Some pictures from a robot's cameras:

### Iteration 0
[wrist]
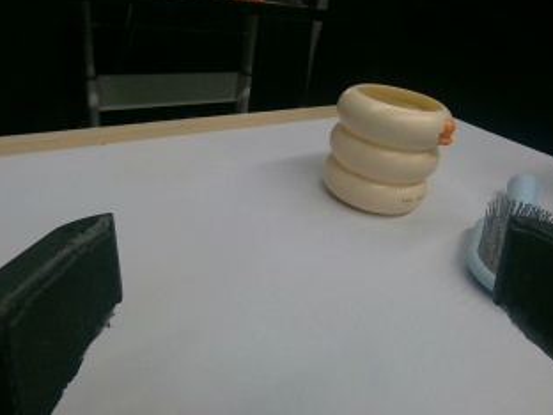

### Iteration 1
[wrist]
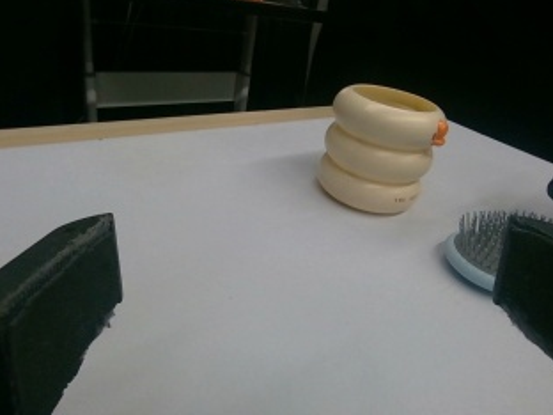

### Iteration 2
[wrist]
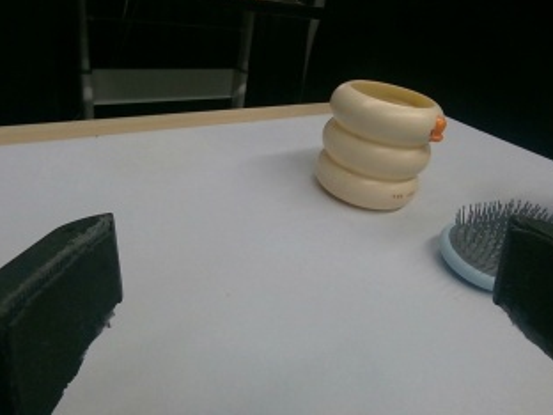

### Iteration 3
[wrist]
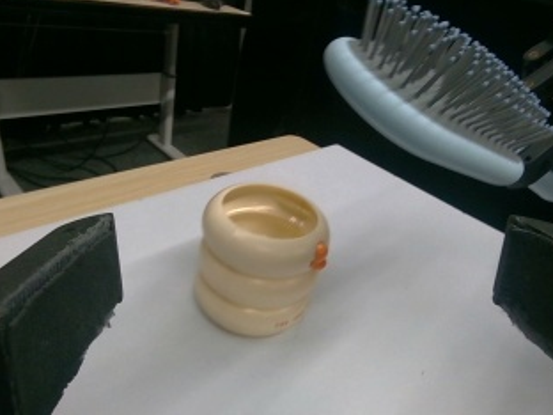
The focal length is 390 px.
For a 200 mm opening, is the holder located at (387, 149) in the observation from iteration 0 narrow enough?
yes

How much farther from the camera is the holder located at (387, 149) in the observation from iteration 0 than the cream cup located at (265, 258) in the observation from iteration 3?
52 mm

